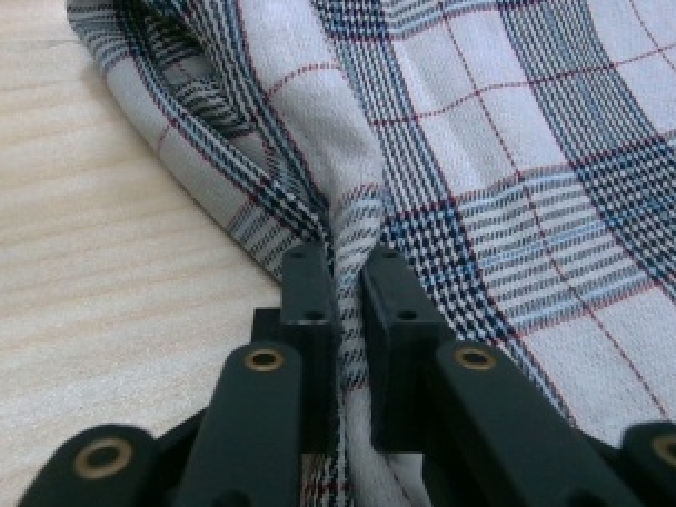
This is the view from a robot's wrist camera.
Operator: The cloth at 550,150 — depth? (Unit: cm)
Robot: About 14.1cm.
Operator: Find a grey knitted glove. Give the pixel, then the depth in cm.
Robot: No grey knitted glove visible.
